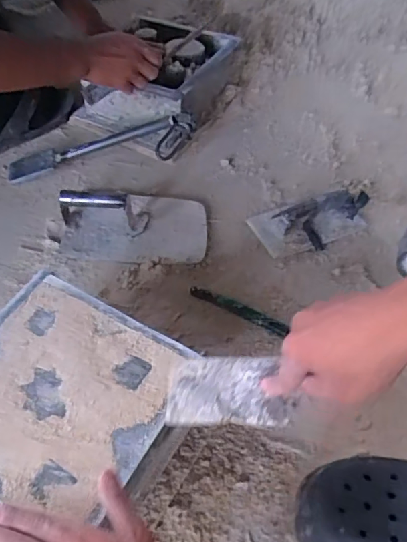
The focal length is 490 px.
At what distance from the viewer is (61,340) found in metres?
0.508

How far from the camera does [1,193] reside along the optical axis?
2.696 ft

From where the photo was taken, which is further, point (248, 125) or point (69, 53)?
point (248, 125)

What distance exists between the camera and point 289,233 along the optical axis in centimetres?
77.6

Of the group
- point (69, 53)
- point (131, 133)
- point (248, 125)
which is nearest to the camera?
point (69, 53)

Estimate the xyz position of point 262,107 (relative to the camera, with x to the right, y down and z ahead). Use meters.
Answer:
(0.116, -0.331, 0.996)

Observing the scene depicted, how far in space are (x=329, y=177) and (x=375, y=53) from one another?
0.442 meters

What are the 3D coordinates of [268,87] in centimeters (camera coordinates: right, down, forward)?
(13.4, -38.5, 103.4)

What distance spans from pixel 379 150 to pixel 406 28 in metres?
0.428

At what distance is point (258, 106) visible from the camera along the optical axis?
0.995m

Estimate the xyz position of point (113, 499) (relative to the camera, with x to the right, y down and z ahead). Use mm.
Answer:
(-73, 185, 389)

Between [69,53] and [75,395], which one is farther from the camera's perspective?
[69,53]

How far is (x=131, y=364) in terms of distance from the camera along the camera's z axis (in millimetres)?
493

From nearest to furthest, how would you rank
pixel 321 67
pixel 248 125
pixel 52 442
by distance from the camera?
pixel 52 442
pixel 248 125
pixel 321 67

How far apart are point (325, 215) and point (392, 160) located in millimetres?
231

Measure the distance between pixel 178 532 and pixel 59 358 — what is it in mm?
223

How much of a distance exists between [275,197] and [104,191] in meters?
0.290

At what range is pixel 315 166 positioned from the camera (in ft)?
2.965

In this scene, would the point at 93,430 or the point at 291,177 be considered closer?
the point at 93,430

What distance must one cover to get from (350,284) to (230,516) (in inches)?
14.95

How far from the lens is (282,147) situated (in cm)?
92.1

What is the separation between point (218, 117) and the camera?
0.952 meters

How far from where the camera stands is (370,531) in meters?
0.457
